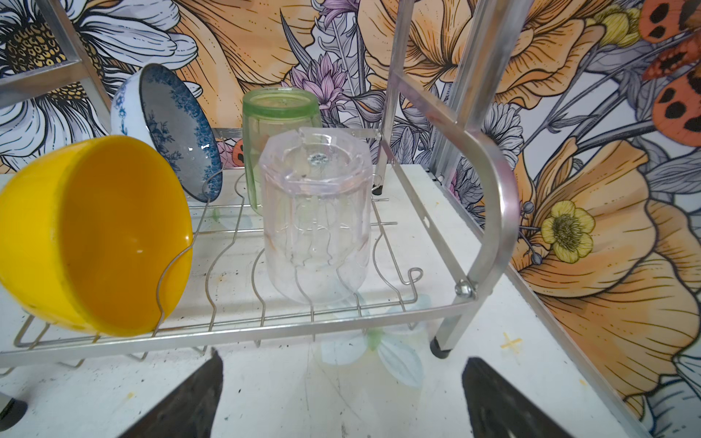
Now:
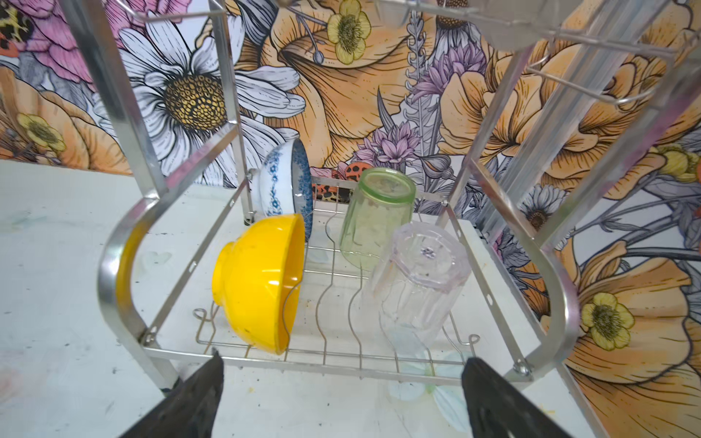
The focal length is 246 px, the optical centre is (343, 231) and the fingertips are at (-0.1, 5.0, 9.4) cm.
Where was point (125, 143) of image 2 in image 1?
out of view
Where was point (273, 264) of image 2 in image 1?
[47, 193]
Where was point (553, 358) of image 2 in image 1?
[494, 264]
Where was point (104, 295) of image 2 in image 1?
out of view
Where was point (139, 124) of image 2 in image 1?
out of view
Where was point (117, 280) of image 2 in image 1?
out of view
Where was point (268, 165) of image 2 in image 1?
[114, 99]
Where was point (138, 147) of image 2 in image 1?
out of view
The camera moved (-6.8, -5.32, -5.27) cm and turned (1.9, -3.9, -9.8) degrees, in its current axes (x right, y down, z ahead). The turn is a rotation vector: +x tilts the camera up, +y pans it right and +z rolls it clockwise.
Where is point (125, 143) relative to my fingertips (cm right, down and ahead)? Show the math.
In image 1: out of view, so can't triangulate
Estimated depth ~ 15.5 cm
Right of the camera ~ -13.8 cm
Down from the camera ~ -5.2 cm
From the fingertips = (right, down, depth) - fingertips = (-13.8, -5.2, 15.5) - (-0.1, 5.0, 9.4) = (-13.7, -10.2, 6.1) cm
Between the fingers? no
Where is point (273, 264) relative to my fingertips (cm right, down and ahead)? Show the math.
In image 1: (47, 193)
Lens distortion: small
With the camera's turn undone = (47, 193) rotated by (-1.9, 3.9, 9.8) degrees = (96, 159)
Disparity in x = 96 - 273 = -177 px
Pixels from centre = 96 - 343 = -247 px
Depth = (focal length * move right - pixels from centre * move ahead) / disparity = (246 * (-6.8) - (-247) * (-5.27)) / (-177) = (-1672.8 - 1301.69) / (-177) = -2974.49 / (-177) = 16.8 cm
Right of the camera ~ -4.8 cm
Down from the camera ~ 2.1 cm
From the fingertips = (right, down, depth) - fingertips = (-4.8, 2.1, 16.8) - (-0.1, 5.0, 9.4) = (-4.7, -2.9, 7.4) cm
Between the fingers? no
